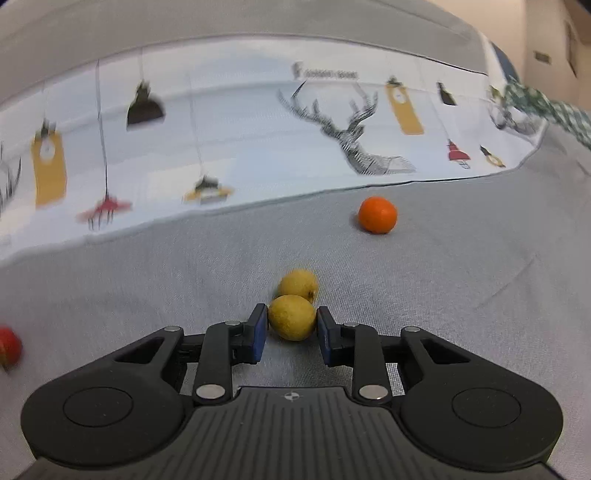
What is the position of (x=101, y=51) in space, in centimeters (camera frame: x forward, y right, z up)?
(24.8, -27.8, 28.5)

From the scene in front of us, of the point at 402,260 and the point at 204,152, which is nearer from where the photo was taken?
the point at 402,260

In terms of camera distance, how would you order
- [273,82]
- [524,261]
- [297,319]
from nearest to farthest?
1. [297,319]
2. [524,261]
3. [273,82]

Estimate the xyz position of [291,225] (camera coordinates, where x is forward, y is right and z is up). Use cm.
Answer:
(25.9, -0.2, 2.1)

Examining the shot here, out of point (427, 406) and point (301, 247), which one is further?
point (301, 247)

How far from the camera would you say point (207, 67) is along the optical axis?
324mm

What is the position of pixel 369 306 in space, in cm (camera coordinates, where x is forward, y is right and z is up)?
(18.0, 5.2, -4.0)

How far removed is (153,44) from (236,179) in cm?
25.1

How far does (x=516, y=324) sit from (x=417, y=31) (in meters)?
0.636

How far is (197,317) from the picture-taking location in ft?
0.545

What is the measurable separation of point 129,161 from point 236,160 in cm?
15.2

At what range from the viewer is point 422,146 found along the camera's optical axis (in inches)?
17.62

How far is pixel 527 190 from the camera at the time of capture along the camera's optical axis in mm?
394

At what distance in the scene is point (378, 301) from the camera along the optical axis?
18.4cm

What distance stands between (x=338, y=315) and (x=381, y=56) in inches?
20.04

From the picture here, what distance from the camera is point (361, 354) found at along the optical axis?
0.252 feet

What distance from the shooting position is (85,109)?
27.0cm

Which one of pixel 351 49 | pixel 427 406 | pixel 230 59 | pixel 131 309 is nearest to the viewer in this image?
pixel 427 406

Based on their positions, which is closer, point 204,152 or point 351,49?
point 204,152

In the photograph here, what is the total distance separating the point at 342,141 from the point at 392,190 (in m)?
0.119

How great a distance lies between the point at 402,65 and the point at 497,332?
0.529 m

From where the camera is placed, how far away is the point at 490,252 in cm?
23.7

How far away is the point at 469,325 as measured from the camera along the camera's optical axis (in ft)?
0.536
